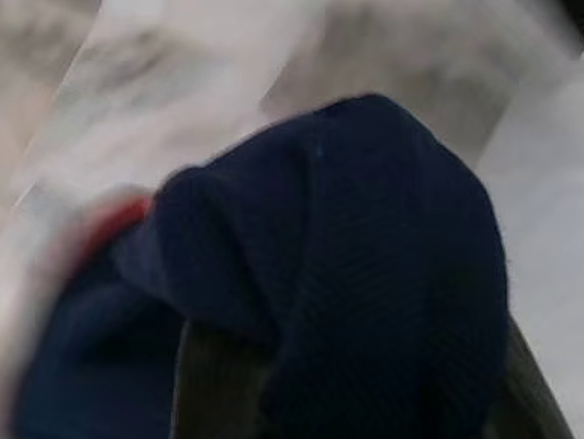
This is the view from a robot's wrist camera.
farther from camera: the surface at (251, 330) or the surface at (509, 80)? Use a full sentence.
As for the surface at (251, 330) and the surface at (509, 80), the farther away is the surface at (509, 80).
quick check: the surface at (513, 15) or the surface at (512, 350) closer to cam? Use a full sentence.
For the surface at (513, 15) versus the surface at (512, 350), closer to the camera is the surface at (512, 350).
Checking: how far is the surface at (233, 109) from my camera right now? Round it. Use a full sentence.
The surface at (233, 109) has a depth from the camera of 89 centimetres.
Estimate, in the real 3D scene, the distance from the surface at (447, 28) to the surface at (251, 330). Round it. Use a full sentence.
Going straight from the surface at (447, 28) to the surface at (251, 330) covers 91 centimetres.
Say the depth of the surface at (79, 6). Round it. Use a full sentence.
The range from the camera to the surface at (79, 6) is 101 centimetres.
